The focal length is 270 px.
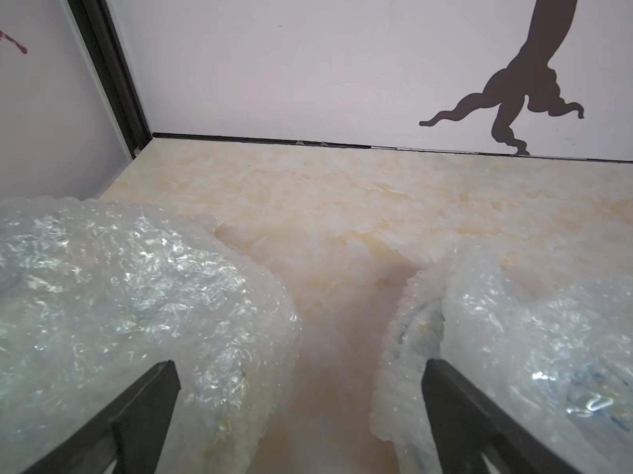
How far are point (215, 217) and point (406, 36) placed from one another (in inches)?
13.74

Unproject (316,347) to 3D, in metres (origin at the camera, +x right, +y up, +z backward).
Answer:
(-0.001, -0.076, -0.198)

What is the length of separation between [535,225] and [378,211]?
0.587 ft

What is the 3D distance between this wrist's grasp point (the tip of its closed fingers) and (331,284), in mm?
143

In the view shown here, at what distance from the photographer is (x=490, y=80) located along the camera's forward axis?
408 millimetres

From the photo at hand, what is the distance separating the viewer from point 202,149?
0.385 metres

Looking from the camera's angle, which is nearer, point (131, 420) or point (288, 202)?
point (131, 420)

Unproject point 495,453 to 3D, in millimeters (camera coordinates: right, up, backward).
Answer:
(42, -49, -68)

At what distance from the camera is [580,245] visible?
307 millimetres

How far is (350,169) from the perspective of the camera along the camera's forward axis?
0.377m

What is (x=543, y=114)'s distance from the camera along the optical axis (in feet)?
1.421

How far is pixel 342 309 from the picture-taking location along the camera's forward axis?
223 mm

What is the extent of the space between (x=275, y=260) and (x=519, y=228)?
277mm

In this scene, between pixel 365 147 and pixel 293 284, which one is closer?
pixel 293 284

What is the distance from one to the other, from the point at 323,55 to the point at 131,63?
0.942 feet

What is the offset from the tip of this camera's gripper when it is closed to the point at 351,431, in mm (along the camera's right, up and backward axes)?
(27, -62, -70)

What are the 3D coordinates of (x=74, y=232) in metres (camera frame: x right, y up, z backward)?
(-0.120, 0.002, -0.123)

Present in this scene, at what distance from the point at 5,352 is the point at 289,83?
1.354 feet

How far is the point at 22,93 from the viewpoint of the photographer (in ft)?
0.838

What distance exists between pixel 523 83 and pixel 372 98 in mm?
217

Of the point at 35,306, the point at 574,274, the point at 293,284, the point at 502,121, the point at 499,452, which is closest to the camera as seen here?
the point at 499,452

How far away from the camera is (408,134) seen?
18.04 inches

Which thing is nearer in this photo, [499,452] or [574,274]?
[499,452]

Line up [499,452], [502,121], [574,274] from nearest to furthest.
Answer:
[499,452] → [574,274] → [502,121]

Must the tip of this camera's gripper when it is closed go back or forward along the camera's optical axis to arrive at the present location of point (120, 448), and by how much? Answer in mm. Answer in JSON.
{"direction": "back", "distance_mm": 30}

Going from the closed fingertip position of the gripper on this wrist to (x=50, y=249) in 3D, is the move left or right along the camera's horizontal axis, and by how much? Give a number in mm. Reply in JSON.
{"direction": "left", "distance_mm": 119}

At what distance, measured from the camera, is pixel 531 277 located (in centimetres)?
26.8
